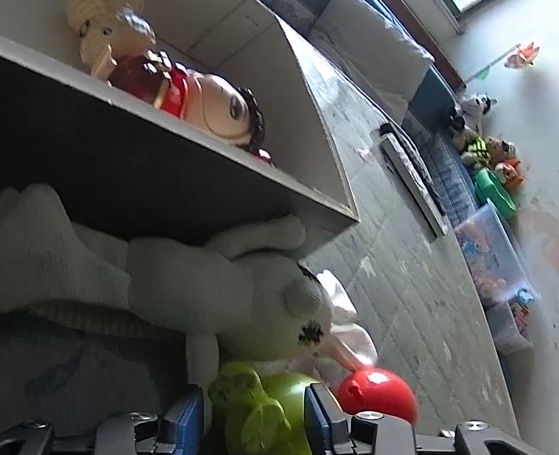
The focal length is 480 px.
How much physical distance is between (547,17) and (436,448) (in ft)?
10.18

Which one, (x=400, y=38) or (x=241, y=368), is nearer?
(x=241, y=368)

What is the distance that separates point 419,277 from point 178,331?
0.37 m

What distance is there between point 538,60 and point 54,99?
112.92 inches

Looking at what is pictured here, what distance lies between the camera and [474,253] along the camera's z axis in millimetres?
1918

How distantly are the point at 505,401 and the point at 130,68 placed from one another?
0.60 meters

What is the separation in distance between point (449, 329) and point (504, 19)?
9.367 ft

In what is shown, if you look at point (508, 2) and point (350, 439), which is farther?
point (508, 2)

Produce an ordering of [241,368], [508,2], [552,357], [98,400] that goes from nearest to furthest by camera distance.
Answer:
[98,400], [241,368], [552,357], [508,2]

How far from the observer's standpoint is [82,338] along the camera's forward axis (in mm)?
164

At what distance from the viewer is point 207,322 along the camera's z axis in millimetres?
184

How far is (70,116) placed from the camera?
0.13 meters

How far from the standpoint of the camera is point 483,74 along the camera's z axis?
2.60 metres

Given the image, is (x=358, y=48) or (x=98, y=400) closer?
(x=98, y=400)

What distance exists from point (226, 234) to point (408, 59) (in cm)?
204.5

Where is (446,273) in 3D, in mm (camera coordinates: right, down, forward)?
(217, 56, 594)

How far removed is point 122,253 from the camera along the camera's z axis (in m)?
0.17

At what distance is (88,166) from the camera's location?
15.0cm

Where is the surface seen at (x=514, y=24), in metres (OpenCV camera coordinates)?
(1.470, -1.302, 2.545)

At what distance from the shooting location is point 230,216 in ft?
0.64

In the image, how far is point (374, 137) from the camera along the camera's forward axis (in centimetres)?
63.5

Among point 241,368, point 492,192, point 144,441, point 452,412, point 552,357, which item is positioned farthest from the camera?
point 492,192

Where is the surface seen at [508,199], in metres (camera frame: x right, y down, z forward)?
(1.124, -0.158, 2.154)
